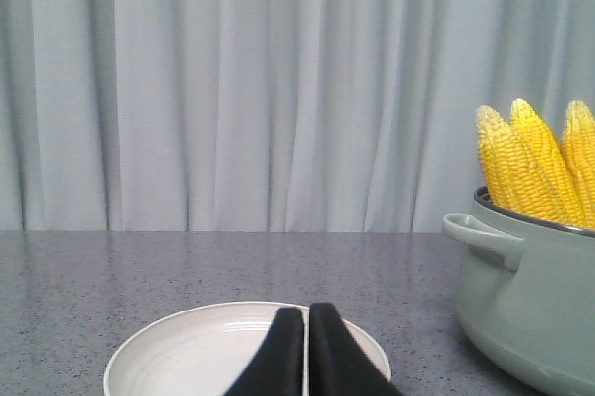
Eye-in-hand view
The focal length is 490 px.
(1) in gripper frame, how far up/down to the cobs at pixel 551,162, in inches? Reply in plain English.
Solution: The TCP, moving up or down in the end effector's frame to center on the cobs at pixel 551,162, needs to go 2.0in down.
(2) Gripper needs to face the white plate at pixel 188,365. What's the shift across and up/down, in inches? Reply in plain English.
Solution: The sideways and vertical offset from the gripper's axis to the white plate at pixel 188,365 is 3.4in left and 6.9in down.
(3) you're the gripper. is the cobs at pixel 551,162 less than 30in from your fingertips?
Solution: Yes.
